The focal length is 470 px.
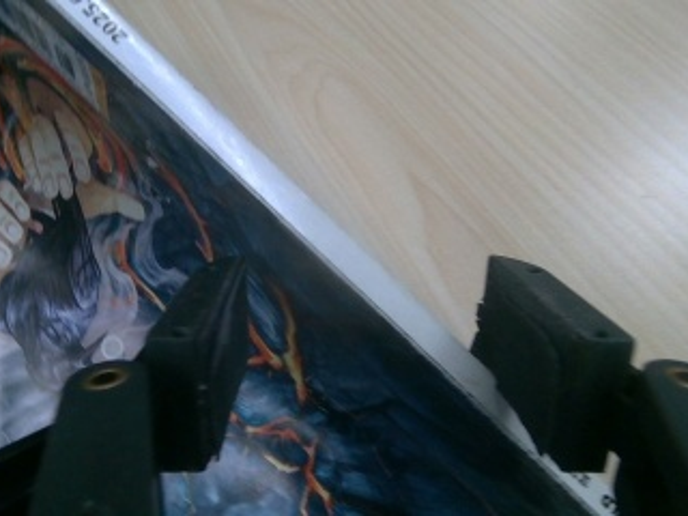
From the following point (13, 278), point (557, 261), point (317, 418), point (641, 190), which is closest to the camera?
point (317, 418)

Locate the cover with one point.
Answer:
[80, 216]

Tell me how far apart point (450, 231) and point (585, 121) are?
0.100 metres

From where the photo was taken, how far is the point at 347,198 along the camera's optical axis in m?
0.199

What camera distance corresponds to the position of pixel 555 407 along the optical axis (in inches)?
2.91

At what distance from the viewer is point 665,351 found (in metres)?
0.180

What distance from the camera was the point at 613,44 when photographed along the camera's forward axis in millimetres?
264

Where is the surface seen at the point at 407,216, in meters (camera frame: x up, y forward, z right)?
(0.018, 0.198, 0.026)

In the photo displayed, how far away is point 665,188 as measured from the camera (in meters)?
0.218

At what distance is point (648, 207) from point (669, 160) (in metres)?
0.034

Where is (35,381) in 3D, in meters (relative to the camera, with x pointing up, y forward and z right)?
(-0.042, 0.151, -0.104)

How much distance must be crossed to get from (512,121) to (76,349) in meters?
0.212

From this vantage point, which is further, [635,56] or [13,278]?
[635,56]

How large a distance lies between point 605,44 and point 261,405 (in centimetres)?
26.4

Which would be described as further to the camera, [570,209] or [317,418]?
[570,209]

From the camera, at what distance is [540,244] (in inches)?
7.78

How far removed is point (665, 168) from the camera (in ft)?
0.733

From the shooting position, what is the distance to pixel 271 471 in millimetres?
141
